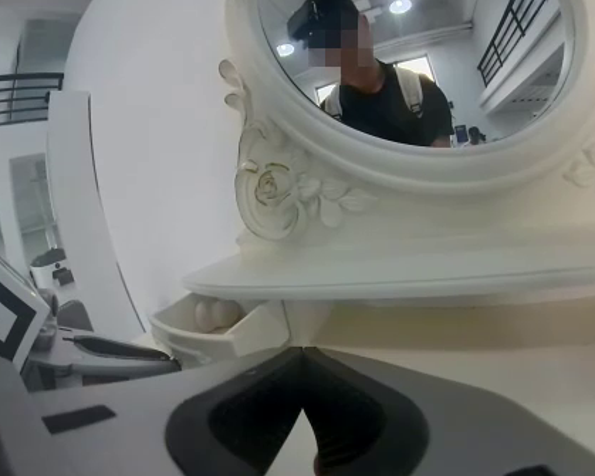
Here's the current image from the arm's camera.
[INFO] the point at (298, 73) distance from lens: 257 millimetres
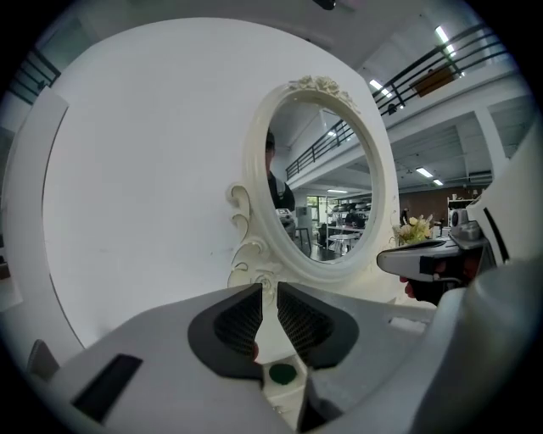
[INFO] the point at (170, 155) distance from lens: 251 millimetres
